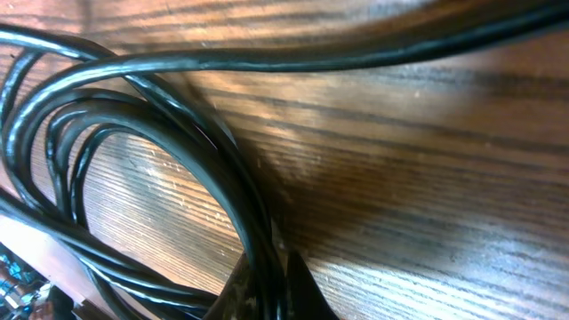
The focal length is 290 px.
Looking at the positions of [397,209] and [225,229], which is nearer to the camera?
[397,209]

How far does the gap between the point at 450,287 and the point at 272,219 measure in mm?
55

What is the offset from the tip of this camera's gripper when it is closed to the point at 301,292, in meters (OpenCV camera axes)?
(0.005, -0.005, -0.030)

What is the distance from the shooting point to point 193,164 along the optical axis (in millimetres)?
89

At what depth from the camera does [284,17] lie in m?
0.062

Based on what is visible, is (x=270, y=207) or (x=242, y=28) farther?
(x=270, y=207)

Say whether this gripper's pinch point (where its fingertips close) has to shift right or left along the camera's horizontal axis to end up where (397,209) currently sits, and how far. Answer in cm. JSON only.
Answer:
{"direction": "right", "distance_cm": 2.9}

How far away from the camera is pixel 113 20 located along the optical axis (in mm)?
91

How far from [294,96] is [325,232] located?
1.70 inches

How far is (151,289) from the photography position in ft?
0.381

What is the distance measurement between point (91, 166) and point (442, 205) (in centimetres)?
17.1

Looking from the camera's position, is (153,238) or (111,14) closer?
(111,14)

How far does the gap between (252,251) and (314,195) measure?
0.080ft

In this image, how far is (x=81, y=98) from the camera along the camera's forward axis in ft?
0.336

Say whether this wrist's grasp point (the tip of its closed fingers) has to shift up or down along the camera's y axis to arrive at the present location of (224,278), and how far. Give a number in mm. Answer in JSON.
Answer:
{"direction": "down", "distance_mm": 24}

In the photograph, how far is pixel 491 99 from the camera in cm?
5.0

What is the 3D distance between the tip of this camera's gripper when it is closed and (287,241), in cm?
0.9

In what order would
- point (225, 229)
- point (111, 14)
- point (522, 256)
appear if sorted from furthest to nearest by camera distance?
point (225, 229) → point (111, 14) → point (522, 256)

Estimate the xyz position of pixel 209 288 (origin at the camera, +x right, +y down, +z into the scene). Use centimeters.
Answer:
(-4.0, 7.1, 15.7)

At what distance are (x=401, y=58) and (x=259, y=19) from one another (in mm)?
33

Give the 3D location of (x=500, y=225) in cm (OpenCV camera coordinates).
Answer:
(4.6, 1.4, 6.0)

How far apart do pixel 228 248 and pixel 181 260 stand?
0.161 feet

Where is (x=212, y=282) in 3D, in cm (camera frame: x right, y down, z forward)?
(-3.7, 6.5, 15.1)

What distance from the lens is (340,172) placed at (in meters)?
0.074

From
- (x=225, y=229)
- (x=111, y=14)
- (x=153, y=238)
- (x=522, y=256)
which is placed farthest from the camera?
(x=153, y=238)

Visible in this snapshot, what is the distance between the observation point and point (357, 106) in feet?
0.209

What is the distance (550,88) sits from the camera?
0.046m
